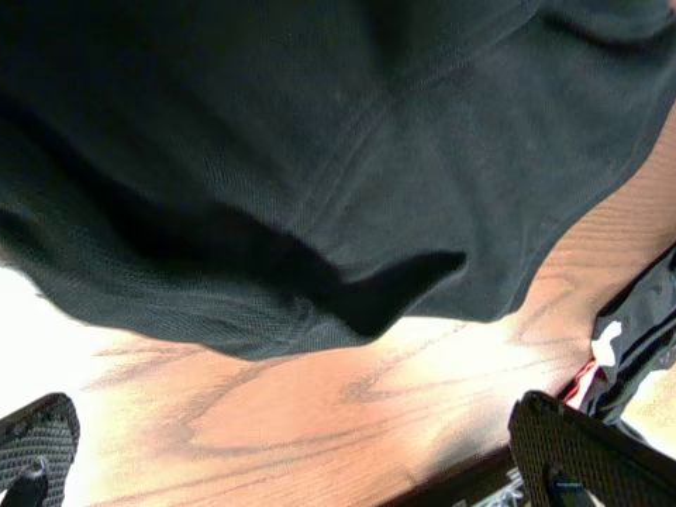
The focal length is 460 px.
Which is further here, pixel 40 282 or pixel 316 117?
pixel 316 117

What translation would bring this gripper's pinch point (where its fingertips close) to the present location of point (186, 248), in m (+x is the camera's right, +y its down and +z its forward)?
(-0.031, -0.035, 0.024)

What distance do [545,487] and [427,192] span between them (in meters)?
0.104

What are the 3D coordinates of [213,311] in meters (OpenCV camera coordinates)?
(-0.036, 0.017, 0.129)

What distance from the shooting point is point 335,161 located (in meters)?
0.133

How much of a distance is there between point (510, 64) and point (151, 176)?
0.119 m

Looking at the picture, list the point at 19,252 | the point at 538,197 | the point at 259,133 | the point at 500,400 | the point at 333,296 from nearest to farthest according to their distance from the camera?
1. the point at 19,252
2. the point at 259,133
3. the point at 333,296
4. the point at 538,197
5. the point at 500,400

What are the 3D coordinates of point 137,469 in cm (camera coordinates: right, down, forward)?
(-7.3, 7.9, 15.9)

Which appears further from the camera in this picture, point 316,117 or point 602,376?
point 602,376

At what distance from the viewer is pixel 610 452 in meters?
0.071

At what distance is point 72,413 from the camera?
9.1cm

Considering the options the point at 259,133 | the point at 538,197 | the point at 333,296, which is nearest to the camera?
the point at 259,133

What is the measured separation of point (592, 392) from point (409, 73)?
1.700ft

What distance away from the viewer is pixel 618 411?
601 millimetres

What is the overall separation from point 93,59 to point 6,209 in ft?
0.116

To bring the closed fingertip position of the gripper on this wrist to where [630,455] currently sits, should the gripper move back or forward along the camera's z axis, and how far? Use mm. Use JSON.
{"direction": "back", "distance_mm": 26}

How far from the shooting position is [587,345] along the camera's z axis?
46.0cm

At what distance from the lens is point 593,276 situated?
34.8 cm

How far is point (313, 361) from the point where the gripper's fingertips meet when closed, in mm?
96

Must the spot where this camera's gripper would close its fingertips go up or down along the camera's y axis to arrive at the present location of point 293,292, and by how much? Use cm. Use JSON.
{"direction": "up", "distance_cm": 2.1}

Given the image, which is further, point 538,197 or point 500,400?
point 500,400

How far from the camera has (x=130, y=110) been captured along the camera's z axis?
0.093 m

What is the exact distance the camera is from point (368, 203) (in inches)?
6.02

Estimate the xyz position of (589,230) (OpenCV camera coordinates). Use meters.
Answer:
(0.153, -0.014, 0.293)

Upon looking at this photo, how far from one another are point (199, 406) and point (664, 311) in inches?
19.34

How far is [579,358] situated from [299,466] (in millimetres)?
347

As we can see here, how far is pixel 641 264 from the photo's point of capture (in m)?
0.407
